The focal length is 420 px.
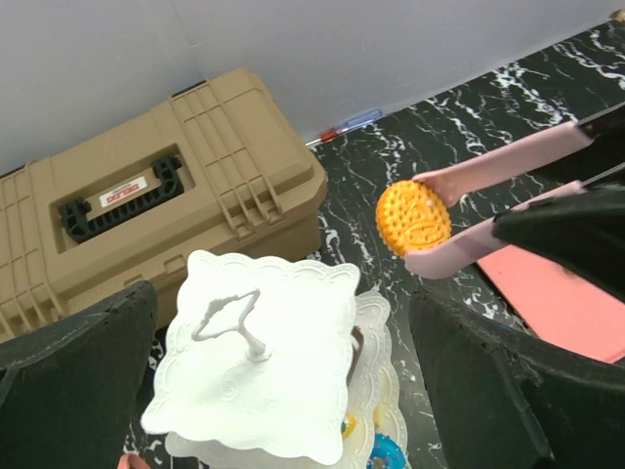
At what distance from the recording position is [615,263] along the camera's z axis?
163 mm

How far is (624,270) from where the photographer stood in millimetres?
163

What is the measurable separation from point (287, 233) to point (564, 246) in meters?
0.401

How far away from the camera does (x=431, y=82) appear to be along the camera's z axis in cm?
77.8

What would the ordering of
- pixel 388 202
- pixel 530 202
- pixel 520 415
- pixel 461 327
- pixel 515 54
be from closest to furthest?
pixel 520 415 < pixel 461 327 < pixel 530 202 < pixel 388 202 < pixel 515 54

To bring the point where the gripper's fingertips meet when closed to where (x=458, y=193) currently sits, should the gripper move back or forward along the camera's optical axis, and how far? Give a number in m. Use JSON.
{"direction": "forward", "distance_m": 0.086}

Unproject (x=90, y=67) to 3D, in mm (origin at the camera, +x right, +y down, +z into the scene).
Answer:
(-287, -215, 527)

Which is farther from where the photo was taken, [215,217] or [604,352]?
[604,352]

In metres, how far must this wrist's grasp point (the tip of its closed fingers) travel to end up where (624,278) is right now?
0.130

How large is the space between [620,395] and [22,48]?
0.615 meters

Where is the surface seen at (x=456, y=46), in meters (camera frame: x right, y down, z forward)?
(0.245, -0.322, 0.736)

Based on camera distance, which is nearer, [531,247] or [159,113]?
[531,247]

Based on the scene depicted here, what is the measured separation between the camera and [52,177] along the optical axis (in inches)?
19.65

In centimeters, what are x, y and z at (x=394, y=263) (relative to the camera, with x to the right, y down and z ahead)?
(11.8, 4.2, 62.8)

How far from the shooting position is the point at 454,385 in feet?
0.365

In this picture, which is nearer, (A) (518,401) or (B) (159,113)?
(A) (518,401)

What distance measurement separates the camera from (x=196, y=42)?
563mm

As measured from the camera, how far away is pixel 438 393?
12.2 centimetres

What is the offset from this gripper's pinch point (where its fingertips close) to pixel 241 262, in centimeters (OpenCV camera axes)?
(-4.9, 0.4, 20.7)

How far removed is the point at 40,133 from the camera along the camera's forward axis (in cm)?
55.7

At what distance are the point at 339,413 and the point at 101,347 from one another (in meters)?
0.223

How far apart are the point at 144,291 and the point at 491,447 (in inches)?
4.16

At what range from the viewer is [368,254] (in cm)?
64.0

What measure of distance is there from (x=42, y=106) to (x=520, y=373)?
2.072ft

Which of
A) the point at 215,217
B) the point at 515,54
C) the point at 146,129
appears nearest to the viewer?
the point at 215,217

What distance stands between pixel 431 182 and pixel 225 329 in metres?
0.152

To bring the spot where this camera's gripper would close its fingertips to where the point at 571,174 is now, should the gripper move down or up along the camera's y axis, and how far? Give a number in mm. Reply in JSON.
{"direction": "up", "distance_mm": 47}
